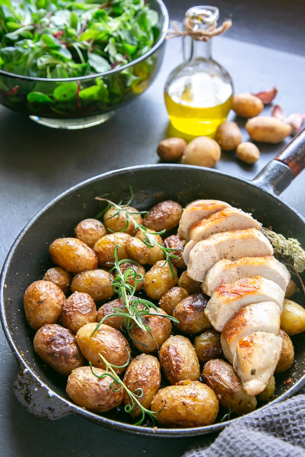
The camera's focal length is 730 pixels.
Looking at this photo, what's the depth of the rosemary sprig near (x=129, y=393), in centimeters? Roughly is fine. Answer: 55cm
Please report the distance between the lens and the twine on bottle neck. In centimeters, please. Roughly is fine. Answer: 79cm
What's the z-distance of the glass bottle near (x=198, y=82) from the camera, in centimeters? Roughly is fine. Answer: 83cm
